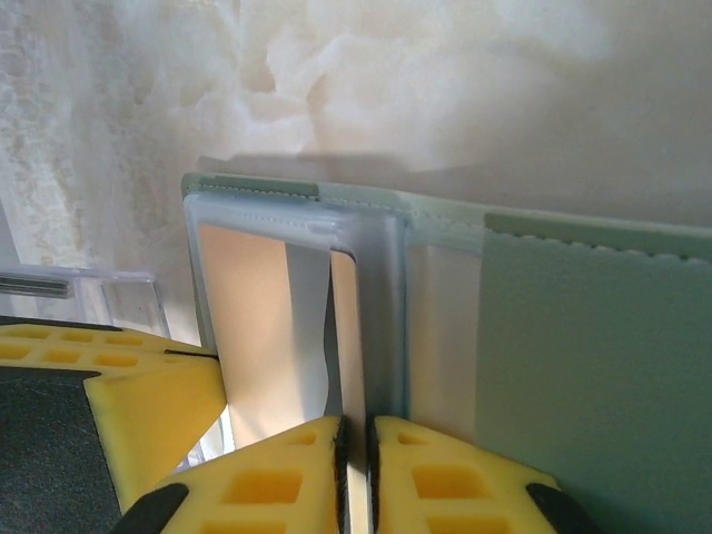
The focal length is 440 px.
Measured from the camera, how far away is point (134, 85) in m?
0.15

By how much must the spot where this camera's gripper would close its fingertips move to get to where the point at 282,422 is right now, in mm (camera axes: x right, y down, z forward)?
(-19, 2, 15)

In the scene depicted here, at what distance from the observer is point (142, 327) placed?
0.21 metres

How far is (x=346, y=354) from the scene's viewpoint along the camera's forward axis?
8.4cm

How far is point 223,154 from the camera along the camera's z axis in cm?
12.2

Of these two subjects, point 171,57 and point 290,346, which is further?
point 171,57

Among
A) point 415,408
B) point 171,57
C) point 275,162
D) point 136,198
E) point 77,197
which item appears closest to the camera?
point 415,408

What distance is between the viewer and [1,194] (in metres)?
0.49

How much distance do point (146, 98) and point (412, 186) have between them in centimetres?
11.8

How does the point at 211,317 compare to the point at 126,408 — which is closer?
the point at 126,408

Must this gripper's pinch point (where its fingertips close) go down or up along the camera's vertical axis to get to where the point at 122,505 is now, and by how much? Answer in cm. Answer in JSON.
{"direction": "down", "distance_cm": 1.9}

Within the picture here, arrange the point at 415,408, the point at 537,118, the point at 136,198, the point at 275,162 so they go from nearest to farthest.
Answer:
the point at 537,118 → the point at 415,408 → the point at 275,162 → the point at 136,198

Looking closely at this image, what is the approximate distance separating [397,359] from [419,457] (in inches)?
0.71

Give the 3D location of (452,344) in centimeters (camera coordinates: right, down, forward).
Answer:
(1.6, 1.2, 7.2)

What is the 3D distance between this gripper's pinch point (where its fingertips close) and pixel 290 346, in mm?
24

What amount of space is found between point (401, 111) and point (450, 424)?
55mm

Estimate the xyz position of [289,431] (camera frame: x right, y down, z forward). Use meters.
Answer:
(-0.012, 0.030, 0.082)

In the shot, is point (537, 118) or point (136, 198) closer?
point (537, 118)

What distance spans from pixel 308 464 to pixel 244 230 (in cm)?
5.1

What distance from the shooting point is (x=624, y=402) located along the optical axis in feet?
0.18

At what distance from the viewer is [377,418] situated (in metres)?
0.09

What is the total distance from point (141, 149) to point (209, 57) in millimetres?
66

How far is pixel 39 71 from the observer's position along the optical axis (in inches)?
9.64

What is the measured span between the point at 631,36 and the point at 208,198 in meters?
0.09

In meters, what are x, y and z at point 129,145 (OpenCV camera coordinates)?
(-0.090, -0.050, 0.172)

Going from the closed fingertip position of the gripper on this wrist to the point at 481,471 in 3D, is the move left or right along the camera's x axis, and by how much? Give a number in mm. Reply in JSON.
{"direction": "right", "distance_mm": 19}

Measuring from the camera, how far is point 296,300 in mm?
91
